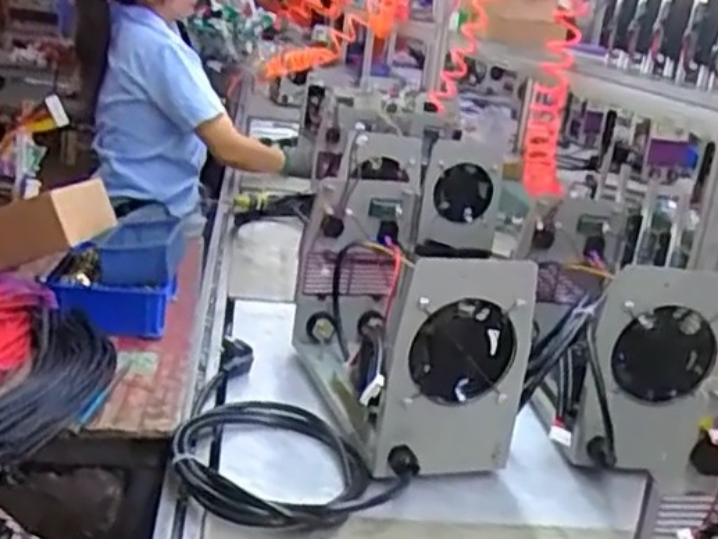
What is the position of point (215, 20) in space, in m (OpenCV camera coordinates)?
(-0.386, -0.674, 2.405)

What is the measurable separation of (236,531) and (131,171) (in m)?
1.551

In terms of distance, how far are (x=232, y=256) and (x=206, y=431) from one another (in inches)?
25.35

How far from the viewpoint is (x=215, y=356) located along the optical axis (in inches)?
45.82

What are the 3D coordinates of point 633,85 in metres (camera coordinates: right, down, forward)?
(0.468, -0.313, 1.494)

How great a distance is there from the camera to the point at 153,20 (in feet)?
6.913

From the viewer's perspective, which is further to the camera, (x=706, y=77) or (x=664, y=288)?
(x=706, y=77)

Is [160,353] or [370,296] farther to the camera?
[370,296]

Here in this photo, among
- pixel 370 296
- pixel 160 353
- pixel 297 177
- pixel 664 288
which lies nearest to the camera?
pixel 664 288

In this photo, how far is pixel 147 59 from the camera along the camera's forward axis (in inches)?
81.25

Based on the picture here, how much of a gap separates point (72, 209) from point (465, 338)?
501 mm

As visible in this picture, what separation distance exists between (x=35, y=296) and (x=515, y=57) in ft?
5.128

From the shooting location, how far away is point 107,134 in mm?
2205

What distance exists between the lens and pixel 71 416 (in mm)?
892

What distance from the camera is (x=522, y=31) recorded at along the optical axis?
2.587 meters

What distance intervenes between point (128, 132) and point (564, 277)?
50.83 inches

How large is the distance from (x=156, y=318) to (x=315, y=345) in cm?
21.0

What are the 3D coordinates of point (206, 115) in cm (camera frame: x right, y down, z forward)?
(-35.5, -35.7, 207.2)

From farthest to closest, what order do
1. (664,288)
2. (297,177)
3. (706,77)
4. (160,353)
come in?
(297,177), (706,77), (160,353), (664,288)

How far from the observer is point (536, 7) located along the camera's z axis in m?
2.528

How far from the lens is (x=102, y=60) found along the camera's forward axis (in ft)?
7.202

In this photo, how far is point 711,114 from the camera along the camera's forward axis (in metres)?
1.255

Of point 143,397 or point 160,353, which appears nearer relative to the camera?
point 143,397
